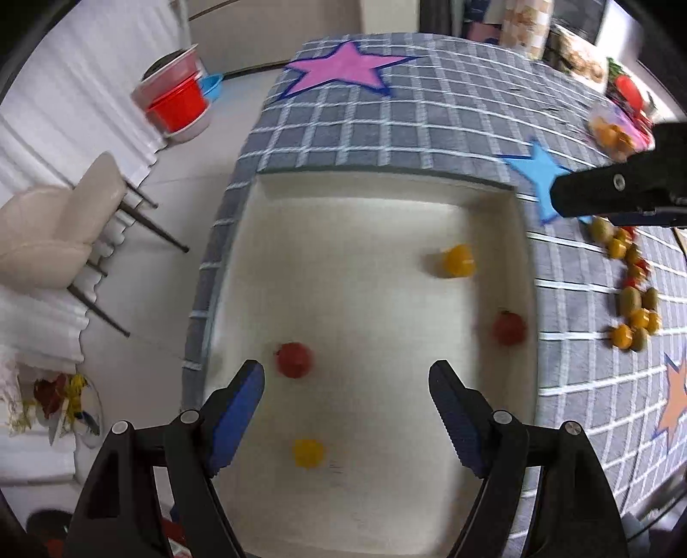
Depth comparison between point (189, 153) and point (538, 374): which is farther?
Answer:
Point (189, 153)
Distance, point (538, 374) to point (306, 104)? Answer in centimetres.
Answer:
33.9 cm
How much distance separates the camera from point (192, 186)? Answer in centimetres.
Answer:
95.3 cm
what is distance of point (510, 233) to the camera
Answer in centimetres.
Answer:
16.7 cm
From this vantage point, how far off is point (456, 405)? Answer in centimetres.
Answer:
7.4 cm
